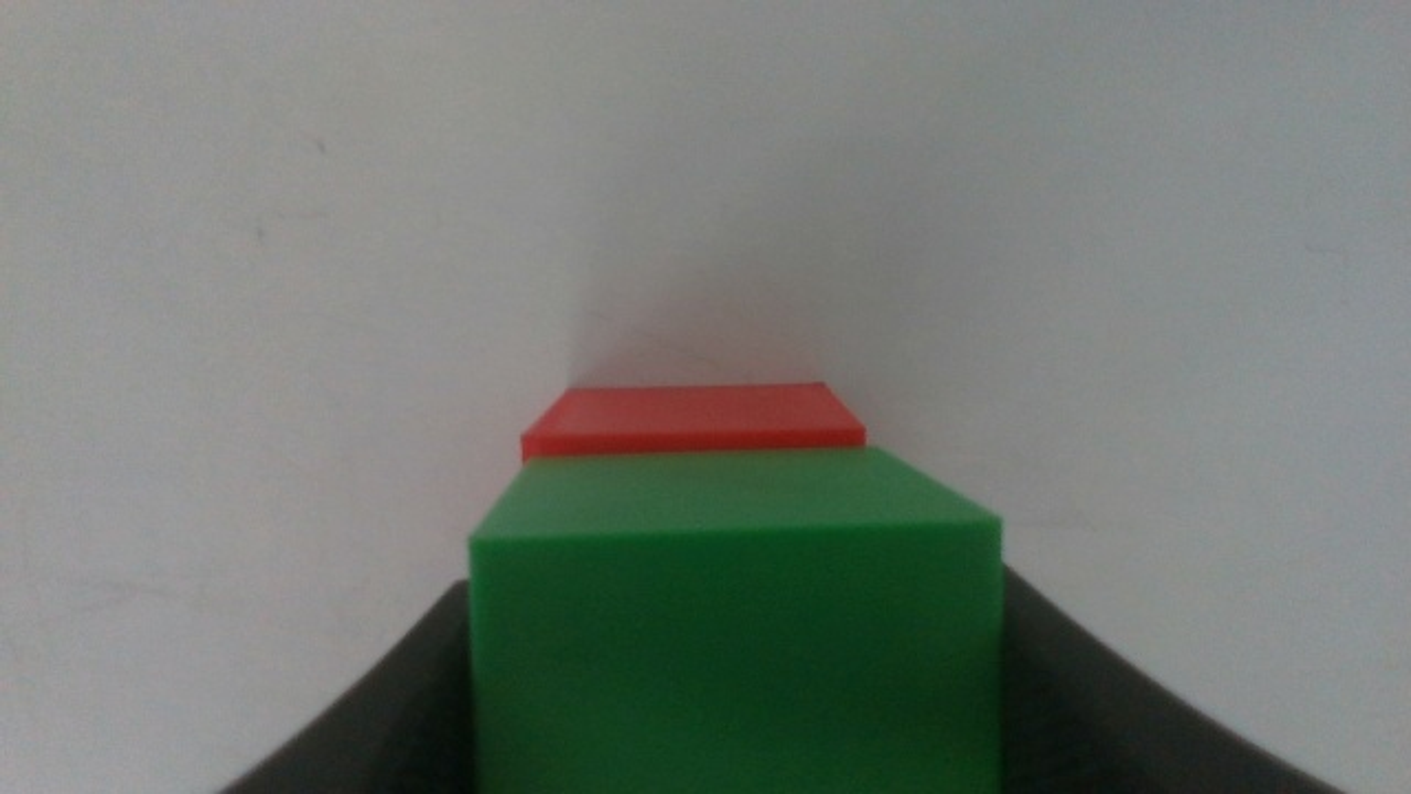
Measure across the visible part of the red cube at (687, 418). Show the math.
True size: about 5.4 cm
Edges: (531, 425), (850, 412)
Apparent size = sqrt((850 - 531)^2 + (425 - 412)^2) = 319 px
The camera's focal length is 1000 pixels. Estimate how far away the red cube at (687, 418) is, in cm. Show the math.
Depth = focal length * true size / apparent size = 1000 * 5.4 / 319 = 16.9 cm
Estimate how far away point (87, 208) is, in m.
0.18
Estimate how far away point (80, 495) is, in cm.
18.5
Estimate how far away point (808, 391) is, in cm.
18.5
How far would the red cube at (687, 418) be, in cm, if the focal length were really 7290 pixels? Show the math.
Depth = focal length * true size / apparent size = 7290 * 5.4 / 319 = 123.4 cm
